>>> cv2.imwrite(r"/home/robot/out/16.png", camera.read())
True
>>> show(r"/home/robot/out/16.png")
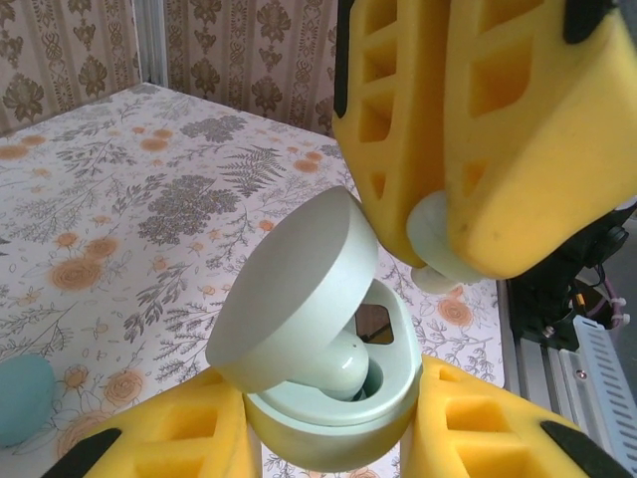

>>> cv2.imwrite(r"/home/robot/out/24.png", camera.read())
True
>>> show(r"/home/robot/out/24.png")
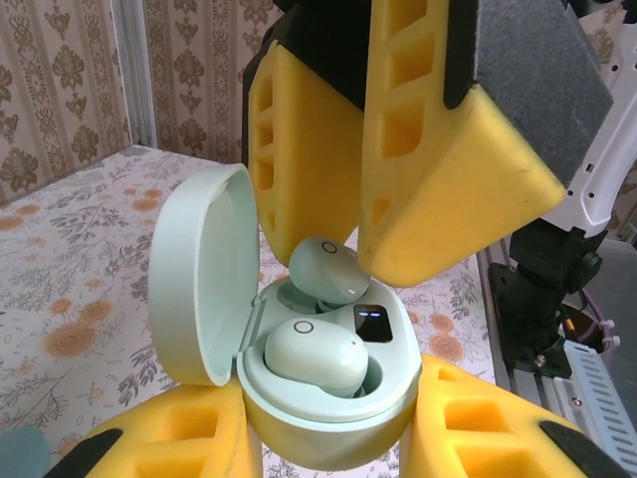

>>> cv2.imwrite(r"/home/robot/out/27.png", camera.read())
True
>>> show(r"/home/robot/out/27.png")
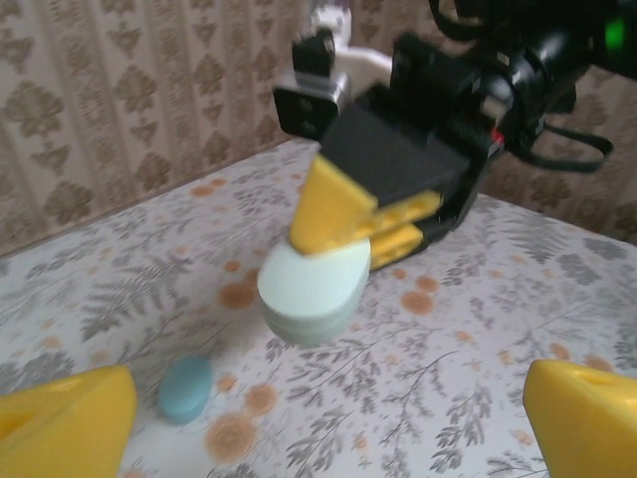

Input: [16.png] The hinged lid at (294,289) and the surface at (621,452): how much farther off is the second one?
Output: 0.274 m.
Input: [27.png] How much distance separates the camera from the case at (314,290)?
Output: 0.147 m.
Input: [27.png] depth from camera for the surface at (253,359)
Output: 0.395 m.
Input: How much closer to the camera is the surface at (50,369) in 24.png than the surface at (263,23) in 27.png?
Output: 0.377 m.
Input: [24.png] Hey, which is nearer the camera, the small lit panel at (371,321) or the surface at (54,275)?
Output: The small lit panel at (371,321).
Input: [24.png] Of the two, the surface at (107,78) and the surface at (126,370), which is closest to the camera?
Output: The surface at (126,370).
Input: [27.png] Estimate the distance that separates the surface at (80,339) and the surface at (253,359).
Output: 0.184 m.
